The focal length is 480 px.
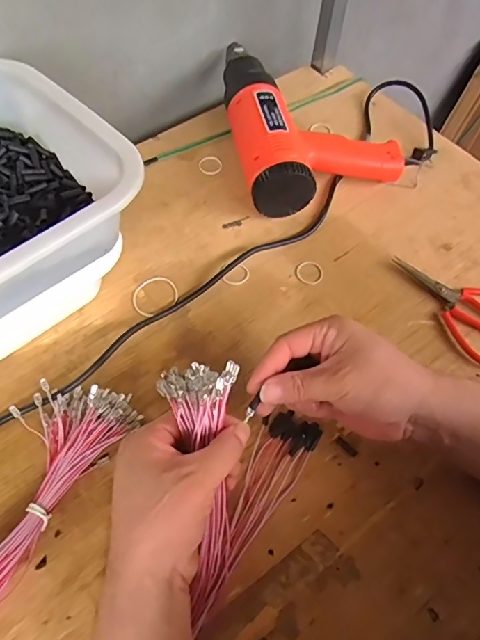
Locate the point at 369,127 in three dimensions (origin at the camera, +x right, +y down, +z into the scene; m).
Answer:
(0.175, -0.260, 0.647)

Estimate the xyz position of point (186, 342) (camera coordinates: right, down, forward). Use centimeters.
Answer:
(-5.2, 2.2, 46.7)

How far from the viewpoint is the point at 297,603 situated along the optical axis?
1.176ft

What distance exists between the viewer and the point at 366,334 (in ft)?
1.220

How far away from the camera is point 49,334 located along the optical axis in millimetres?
468

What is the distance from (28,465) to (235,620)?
209mm

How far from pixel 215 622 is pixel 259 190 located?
1.297 feet

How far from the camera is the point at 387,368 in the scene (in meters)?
0.356

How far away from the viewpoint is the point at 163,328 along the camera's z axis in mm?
471

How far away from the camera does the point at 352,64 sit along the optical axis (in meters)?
1.005

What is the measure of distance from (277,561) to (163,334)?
0.737 ft

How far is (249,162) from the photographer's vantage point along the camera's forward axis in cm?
53.1

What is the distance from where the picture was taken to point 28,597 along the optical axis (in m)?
0.356

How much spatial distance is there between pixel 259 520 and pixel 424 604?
0.453 feet

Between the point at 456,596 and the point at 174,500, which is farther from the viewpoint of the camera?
the point at 456,596

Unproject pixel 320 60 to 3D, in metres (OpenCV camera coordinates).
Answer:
(0.119, -0.384, 0.706)

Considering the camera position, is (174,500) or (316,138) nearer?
(174,500)

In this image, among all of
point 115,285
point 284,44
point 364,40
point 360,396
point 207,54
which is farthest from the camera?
point 364,40

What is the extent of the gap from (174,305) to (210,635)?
0.934 ft

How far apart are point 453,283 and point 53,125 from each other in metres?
0.422

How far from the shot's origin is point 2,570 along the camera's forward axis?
0.346 meters

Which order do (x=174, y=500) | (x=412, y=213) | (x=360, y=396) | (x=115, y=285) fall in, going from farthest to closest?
(x=412, y=213)
(x=115, y=285)
(x=360, y=396)
(x=174, y=500)

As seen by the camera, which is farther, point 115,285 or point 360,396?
point 115,285
